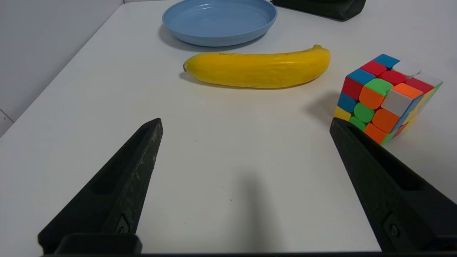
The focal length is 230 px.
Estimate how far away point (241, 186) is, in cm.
19.5
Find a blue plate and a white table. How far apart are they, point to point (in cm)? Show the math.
Blue plate: at (220, 21), depth: about 43.6 cm
White table: at (221, 178), depth: about 20.1 cm
Offset across the image: about 24.9 cm
Depth offset = 43.6 - 20.1 = 23.5 cm
Total distance = sqrt(offset across the image^2 + depth offset^2) = sqrt(24.9^2 + 23.5^2) = 34.2 cm
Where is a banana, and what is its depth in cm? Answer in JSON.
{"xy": [259, 69], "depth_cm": 26.7}
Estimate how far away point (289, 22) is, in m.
0.43
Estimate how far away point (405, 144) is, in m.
0.22
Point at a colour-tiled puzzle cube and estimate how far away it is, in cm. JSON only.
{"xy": [387, 96], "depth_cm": 18.6}
